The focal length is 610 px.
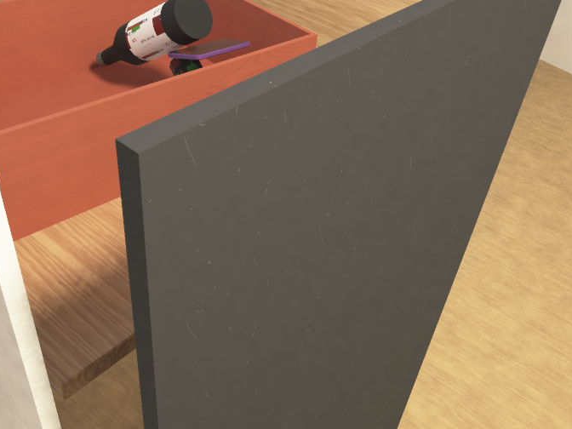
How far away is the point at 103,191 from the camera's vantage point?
0.915 metres

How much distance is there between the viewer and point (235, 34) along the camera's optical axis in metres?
1.226

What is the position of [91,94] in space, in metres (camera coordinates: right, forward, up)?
(-0.374, 1.169, 0.230)

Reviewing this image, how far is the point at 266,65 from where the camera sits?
1023 mm

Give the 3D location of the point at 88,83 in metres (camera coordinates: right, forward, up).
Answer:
(-0.389, 1.200, 0.258)

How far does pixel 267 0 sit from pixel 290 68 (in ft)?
3.952

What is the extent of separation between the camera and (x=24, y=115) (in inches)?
42.99

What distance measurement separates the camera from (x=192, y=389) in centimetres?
52.3

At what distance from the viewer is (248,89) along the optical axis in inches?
15.71

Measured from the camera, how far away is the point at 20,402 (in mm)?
688

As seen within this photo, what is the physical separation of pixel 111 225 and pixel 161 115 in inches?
7.14

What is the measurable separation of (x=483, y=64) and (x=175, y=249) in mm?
483

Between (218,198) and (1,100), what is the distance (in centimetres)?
87.8

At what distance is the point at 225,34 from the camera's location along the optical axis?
125.0 centimetres

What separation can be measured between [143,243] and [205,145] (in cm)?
7.2

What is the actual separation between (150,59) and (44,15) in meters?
0.224

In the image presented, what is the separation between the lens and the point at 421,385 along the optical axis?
176.9 cm

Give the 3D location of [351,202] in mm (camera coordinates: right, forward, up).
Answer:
(64, 601, 12)
